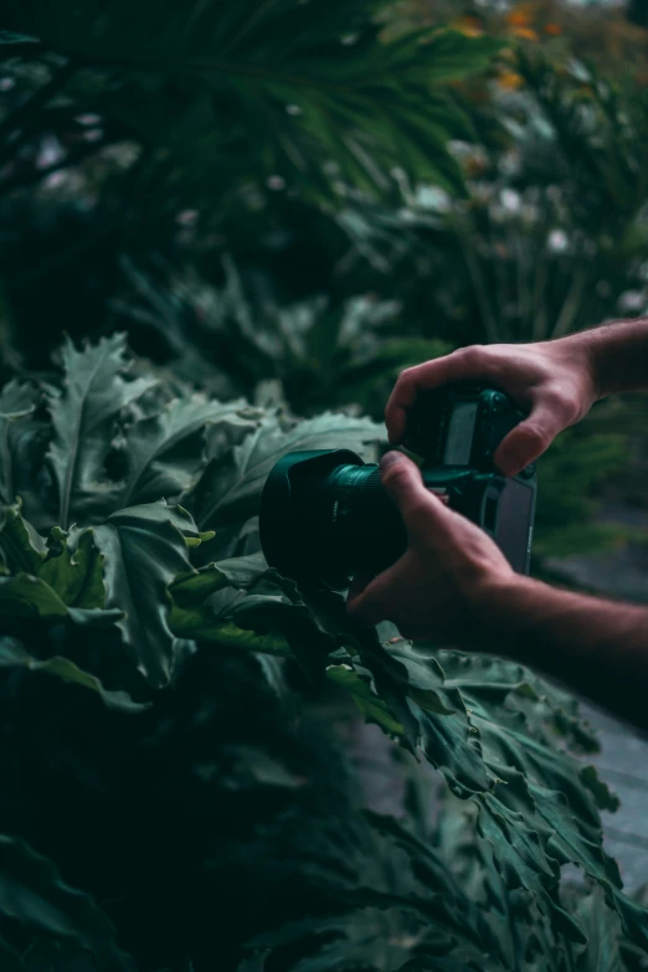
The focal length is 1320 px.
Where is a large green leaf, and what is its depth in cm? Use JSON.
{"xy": [87, 423], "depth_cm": 100.8}
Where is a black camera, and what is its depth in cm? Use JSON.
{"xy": [364, 519], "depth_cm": 85.6}
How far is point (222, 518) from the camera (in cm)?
98.5
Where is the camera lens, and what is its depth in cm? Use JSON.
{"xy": [329, 519], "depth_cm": 87.6}
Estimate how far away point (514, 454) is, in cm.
83.3
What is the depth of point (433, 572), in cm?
80.0
